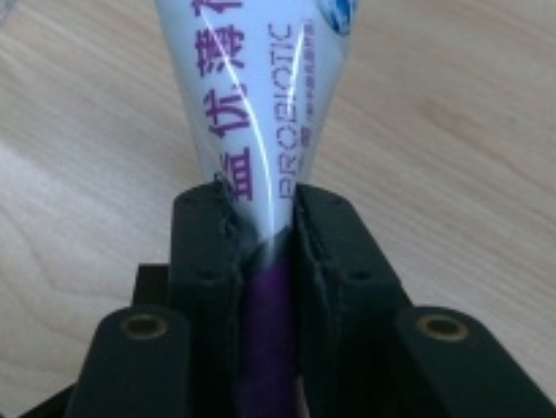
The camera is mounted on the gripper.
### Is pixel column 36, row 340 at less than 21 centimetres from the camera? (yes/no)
Yes.

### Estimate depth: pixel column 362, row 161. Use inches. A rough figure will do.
7 inches.

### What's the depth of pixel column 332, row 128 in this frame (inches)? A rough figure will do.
7 inches.

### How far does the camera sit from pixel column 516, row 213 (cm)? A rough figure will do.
19 centimetres.

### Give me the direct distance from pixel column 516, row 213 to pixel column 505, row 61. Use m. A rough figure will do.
0.05 metres.

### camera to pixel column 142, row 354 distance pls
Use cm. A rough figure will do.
6 centimetres.

